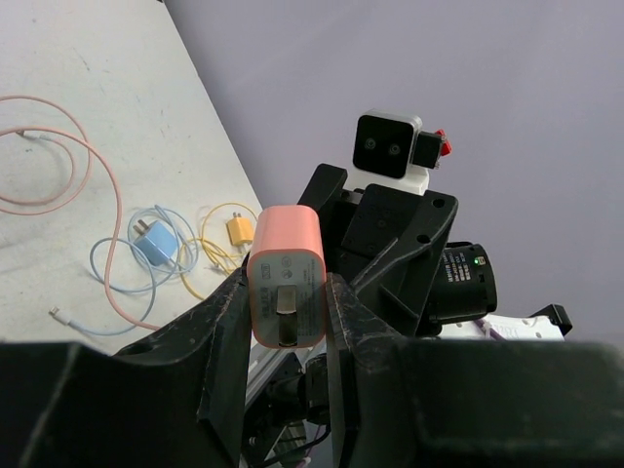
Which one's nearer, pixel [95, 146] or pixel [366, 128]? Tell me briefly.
Closer: pixel [366, 128]
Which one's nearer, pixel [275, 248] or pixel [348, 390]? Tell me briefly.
Closer: pixel [348, 390]
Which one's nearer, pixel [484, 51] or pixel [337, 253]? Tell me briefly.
Closer: pixel [337, 253]
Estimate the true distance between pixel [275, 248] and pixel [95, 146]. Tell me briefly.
457 mm or so.
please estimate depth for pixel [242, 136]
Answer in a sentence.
I'd estimate 812 mm.
